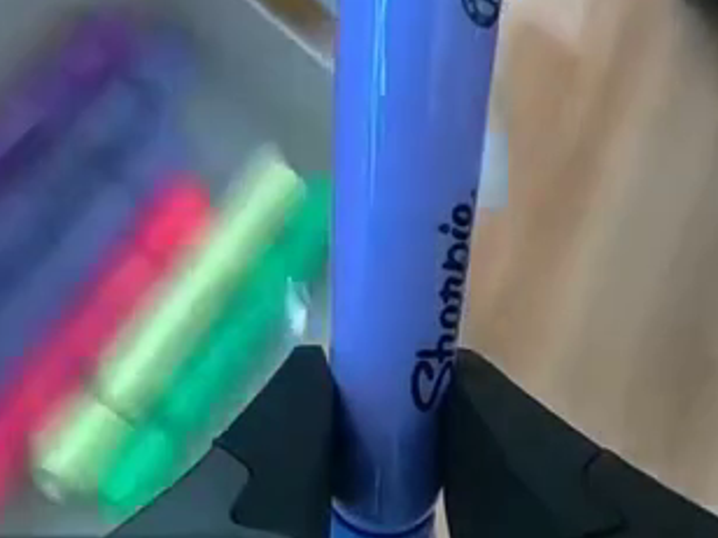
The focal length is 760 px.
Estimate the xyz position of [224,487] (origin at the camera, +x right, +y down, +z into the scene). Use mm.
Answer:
(-12, 19, 65)

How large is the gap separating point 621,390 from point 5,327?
219 mm

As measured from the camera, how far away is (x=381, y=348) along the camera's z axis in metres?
0.09

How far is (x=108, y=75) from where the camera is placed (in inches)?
9.12

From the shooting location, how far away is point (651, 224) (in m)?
0.31

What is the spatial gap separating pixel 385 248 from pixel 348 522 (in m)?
0.04

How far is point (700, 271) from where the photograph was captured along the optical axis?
318 mm

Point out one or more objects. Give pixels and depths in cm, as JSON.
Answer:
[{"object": "blue marker", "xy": [413, 185], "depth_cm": 7.9}, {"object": "barrel", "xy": [385, 476], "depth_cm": 9.2}]

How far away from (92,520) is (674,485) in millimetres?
215

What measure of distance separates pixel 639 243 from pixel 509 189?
63mm

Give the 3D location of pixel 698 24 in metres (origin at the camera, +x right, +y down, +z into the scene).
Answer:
(0.151, -0.109, 0.340)

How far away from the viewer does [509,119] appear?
11.59 inches

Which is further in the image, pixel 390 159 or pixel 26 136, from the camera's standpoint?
pixel 26 136

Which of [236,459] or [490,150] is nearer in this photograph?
[236,459]

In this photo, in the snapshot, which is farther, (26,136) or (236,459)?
(26,136)

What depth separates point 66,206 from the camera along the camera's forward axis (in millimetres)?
219

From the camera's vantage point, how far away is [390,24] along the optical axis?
0.07 meters

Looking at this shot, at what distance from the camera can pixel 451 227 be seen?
8.2 cm
